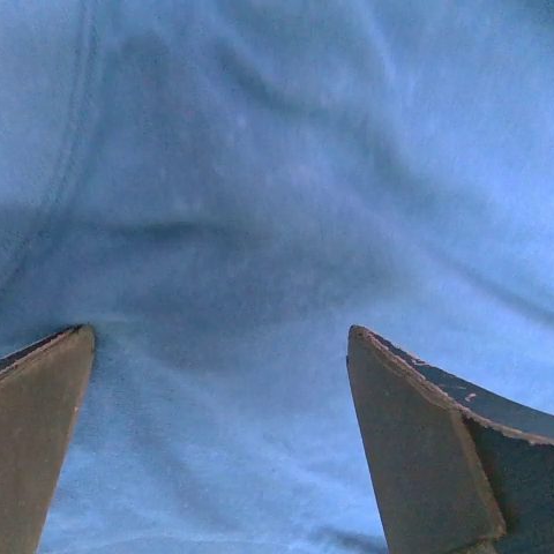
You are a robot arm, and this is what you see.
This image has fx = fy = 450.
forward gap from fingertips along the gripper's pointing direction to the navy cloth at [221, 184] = 3.1 cm.
